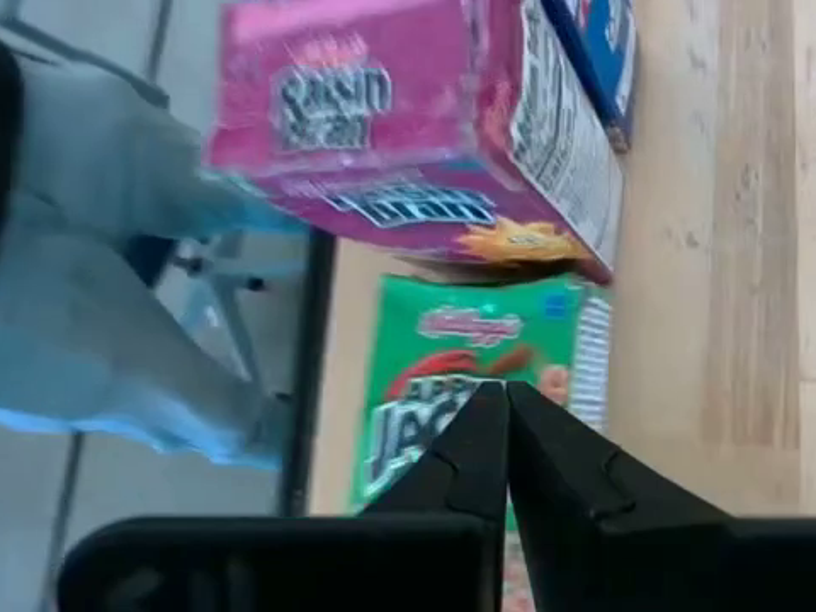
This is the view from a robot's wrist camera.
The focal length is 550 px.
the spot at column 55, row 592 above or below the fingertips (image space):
below
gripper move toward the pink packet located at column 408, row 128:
0.018 m left / 0.051 m up / 0.013 m forward
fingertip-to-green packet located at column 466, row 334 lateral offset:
0.005 m left
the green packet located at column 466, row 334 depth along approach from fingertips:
0.063 m
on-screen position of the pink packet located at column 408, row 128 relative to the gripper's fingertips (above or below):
above
